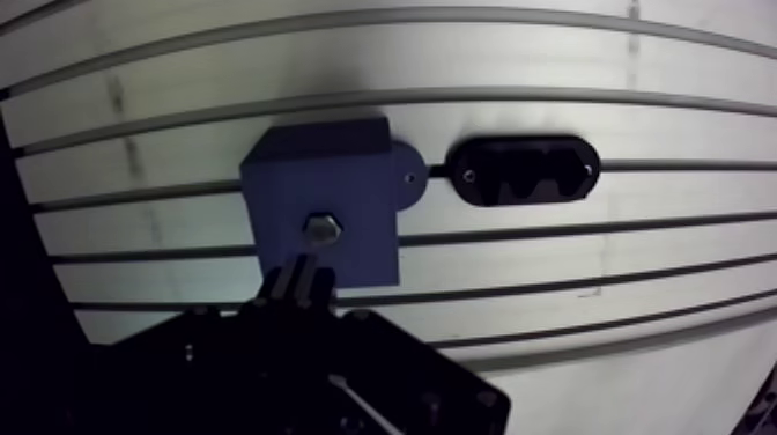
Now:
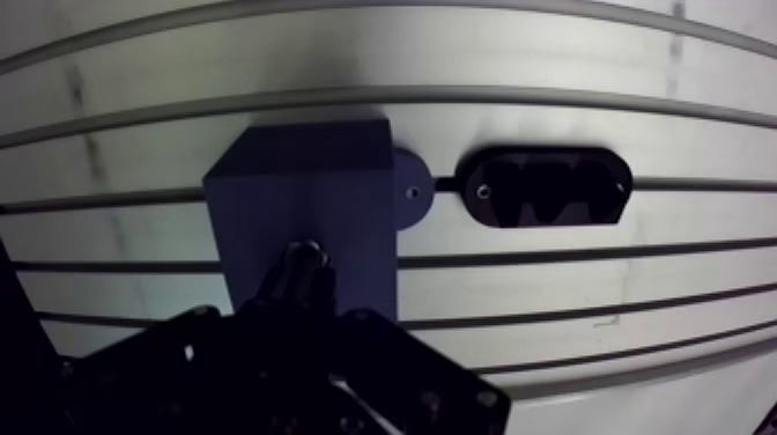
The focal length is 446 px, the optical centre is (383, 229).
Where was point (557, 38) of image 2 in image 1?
[526, 44]
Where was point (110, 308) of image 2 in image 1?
[142, 294]
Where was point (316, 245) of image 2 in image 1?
[333, 221]
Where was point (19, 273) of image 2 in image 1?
[55, 267]
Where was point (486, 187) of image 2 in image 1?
[471, 172]
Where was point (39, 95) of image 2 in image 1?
[81, 103]
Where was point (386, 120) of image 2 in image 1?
[385, 118]
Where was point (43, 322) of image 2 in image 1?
[77, 312]
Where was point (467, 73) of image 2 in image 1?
[451, 77]
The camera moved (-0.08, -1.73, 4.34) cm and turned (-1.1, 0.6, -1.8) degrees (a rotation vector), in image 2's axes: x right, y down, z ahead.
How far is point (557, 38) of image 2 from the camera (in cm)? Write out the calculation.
Match in image 1: (526, 44)
Lens distortion: too large to triangulate
Estimated depth ≈ 20.0 cm
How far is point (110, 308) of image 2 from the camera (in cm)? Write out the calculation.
Match in image 1: (142, 294)
Lens distortion: too large to triangulate
Estimated depth ≈ 28.1 cm
